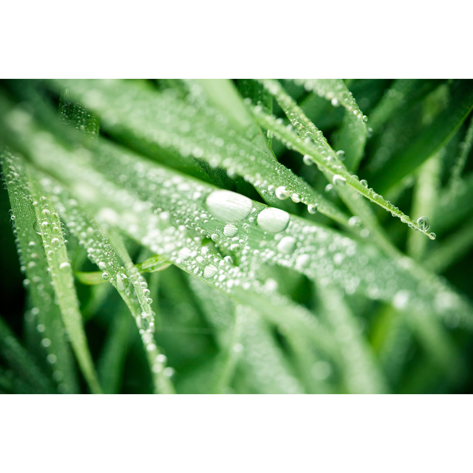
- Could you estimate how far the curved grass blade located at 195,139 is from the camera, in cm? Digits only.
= 5.1
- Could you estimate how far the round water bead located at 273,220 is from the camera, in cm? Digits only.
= 5.7
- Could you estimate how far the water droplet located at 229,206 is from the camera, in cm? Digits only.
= 5.5
